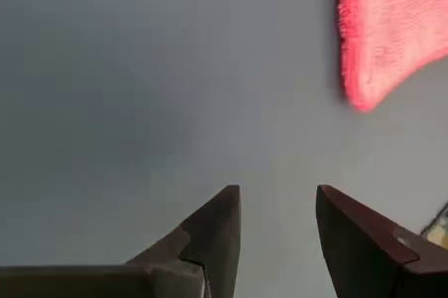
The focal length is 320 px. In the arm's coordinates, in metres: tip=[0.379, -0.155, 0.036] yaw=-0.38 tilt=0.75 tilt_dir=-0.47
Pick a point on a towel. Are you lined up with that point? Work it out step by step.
Towel: pixel (418, 8)
Going straight down, the gripper lands at: (215, 167)
Offset right in the image ≈ 0.116 m
Offset up in the image ≈ 0.060 m
Image right, in the arm's axes = (cos(yaw), sin(yaw)) = (cos(-0.38), sin(-0.38)) = (0.929, -0.371)
Image up, in the arm's axes = (-sin(yaw), cos(yaw)) = (0.371, 0.929)
Move = offset right × image right + offset up × image up = 0.116 × (0.929, -0.371) + 0.060 × (0.371, 0.929) = (0.130, 0.013) m
New position = tip + move = (0.379, -0.155) + (0.130, 0.013) = (0.509, -0.142) m
Distance to move = √(0.130² + 0.013²) = 0.131 m
Lined up (within 0.02 m)? 0.131 ≥ 0.02, so no
